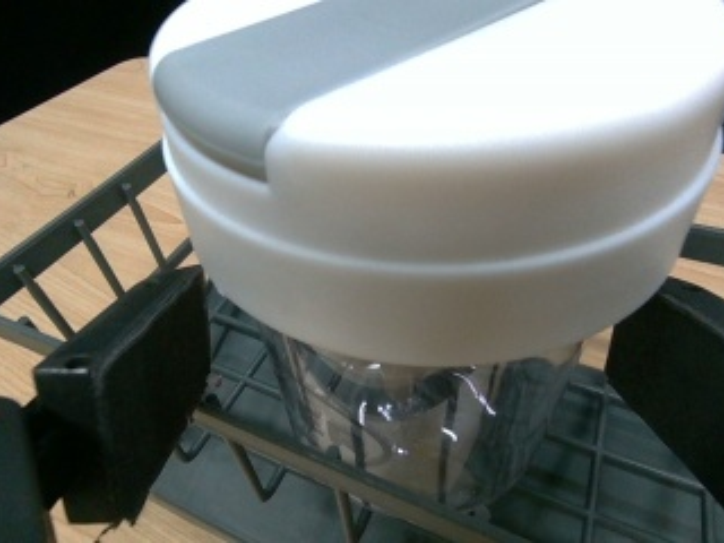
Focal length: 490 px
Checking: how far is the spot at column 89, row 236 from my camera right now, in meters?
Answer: About 0.143 m
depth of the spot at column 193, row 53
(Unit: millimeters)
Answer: About 55 mm
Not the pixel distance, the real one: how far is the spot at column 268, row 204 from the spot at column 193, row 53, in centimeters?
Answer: About 2.0 cm
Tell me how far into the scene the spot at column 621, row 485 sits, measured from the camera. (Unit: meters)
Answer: About 0.148 m
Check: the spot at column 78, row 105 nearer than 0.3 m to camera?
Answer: No
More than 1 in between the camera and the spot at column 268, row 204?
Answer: Yes
